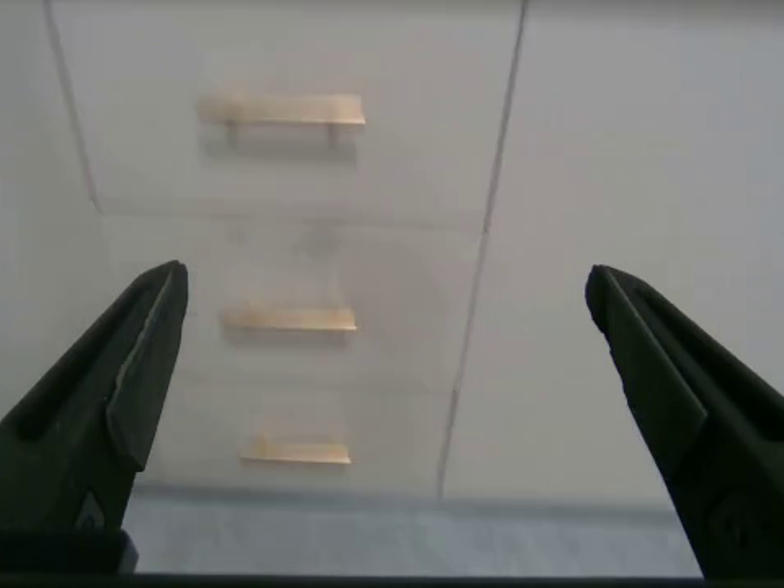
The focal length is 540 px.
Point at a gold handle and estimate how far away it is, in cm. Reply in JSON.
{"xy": [265, 319], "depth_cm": 61.5}
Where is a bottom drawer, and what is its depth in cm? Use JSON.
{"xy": [232, 422], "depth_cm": 72.4}
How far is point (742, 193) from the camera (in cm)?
51.5
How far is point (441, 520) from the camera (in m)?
0.801
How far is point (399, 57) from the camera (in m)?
0.452
